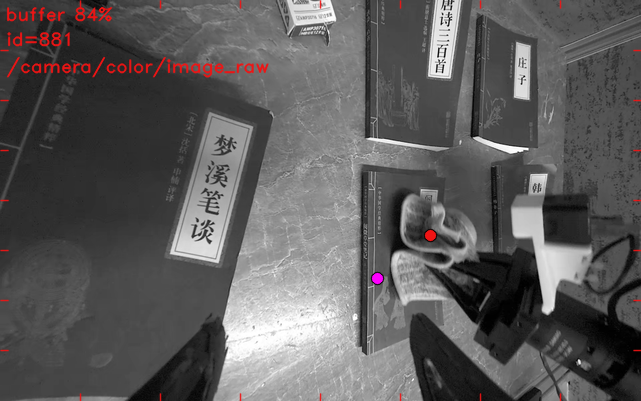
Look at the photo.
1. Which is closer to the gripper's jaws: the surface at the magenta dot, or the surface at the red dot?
the surface at the magenta dot
